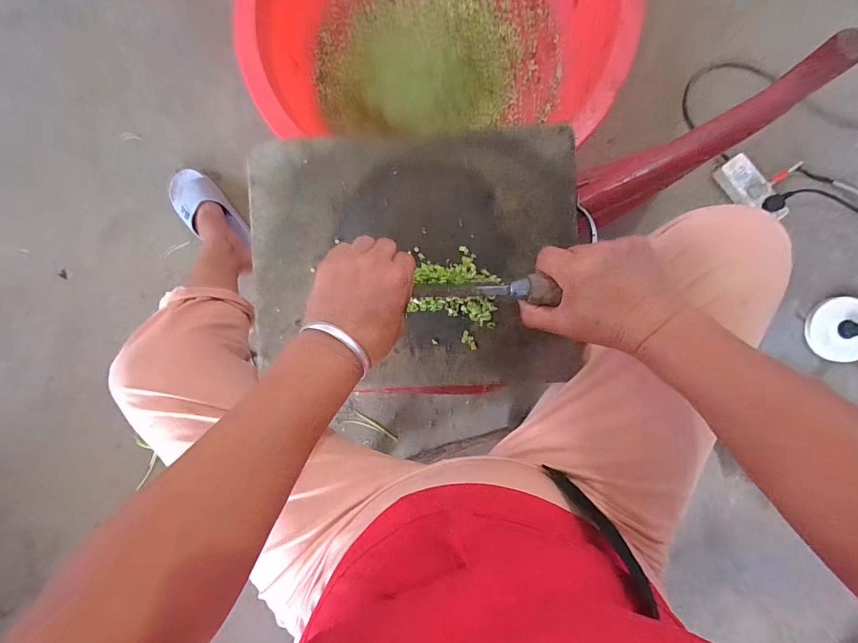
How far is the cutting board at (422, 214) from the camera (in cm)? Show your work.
Edge pixels: (251, 239), (577, 239)
Physical span ~ 36.2 cm
Span in the image = 577 - 251 = 326 px
Focal length ~ 380 px
Depth = focal length * physical span / span in the image = 380 * 36.2 / 326 = 42.2 cm
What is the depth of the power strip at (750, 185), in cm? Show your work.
Edge pixels: (726, 161), (780, 219)
Physical span ~ 15.3 cm
Span in the image = sqrt((780 - 726)**2 + (219 - 161)**2) = 79 px
Depth = focal length * physical span / span in the image = 380 * 15.3 / 79 = 73.6 cm
